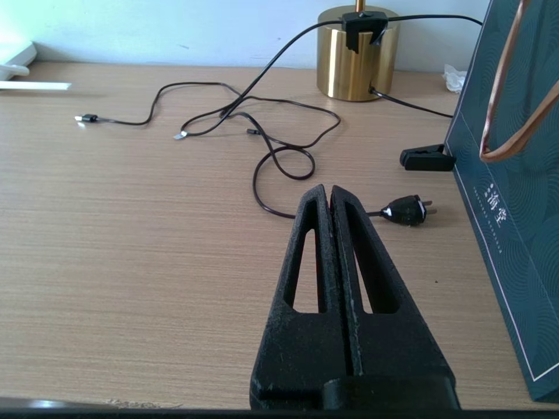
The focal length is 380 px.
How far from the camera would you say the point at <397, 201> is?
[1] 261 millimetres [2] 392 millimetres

[2] 392 millimetres

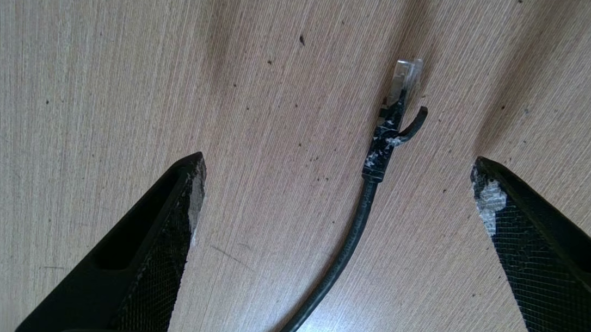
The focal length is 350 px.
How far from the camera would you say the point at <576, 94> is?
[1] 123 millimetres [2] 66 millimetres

[1] 123 millimetres

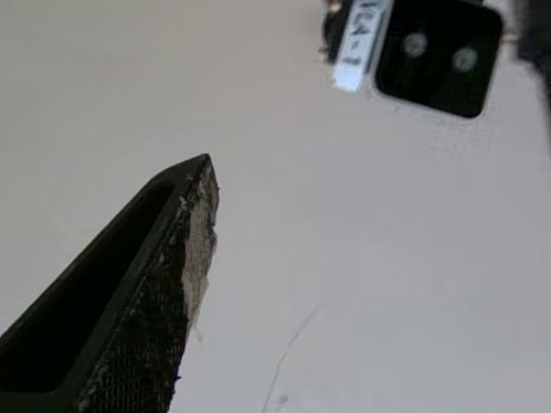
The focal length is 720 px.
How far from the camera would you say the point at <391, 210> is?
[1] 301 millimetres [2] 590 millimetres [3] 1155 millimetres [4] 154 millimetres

[2] 590 millimetres

